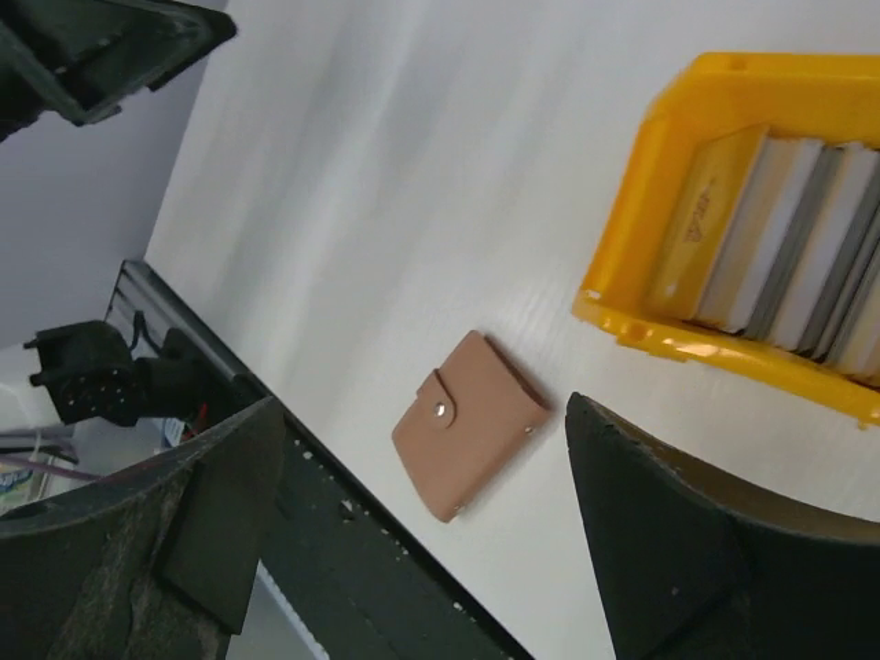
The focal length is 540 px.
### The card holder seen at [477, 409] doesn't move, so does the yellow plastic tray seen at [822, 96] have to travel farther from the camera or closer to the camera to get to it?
farther

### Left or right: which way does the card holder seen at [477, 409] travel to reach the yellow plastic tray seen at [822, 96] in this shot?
right

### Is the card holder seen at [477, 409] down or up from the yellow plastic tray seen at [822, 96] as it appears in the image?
down

